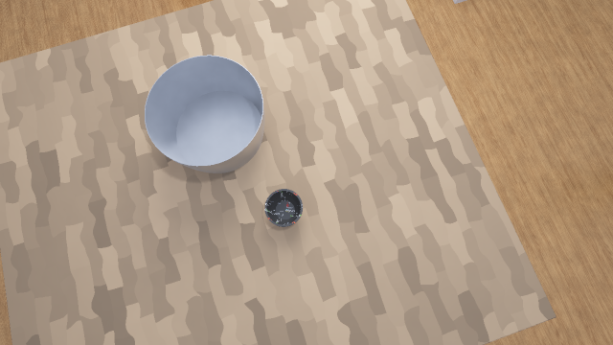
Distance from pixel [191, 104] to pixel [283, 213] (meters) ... 0.345
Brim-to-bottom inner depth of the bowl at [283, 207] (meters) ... 0.040
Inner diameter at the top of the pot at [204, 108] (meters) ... 0.236
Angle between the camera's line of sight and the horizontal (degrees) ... 76
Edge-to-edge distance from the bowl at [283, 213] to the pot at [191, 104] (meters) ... 0.092
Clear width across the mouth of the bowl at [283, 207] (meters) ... 0.072
